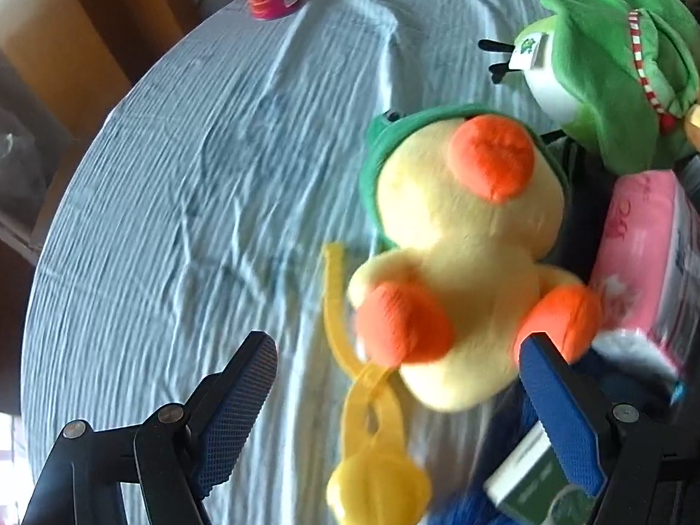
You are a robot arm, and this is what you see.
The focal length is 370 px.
<question>Tapping the striped cloth at [176, 198] on its right edge sends it which way, away from the centre or toward the centre of the image?</question>
<answer>away from the centre</answer>
<question>If a grasp were aimed at the exact centre of this view, on which side of the striped cloth at [176, 198] would the gripper close, right or left?</question>
<answer>right</answer>
<question>Suppose the photo fades out column by column, beginning on the left. Is the duck gone before the middle of the picture?</question>
<answer>no</answer>
<question>If this photo were flipped top-to-bottom, on which side of centre would the duck be: left or right?</question>
<answer>right</answer>
<question>If this image were displayed mirrored, would the beak show up on the right or left half?</question>
<answer>left</answer>
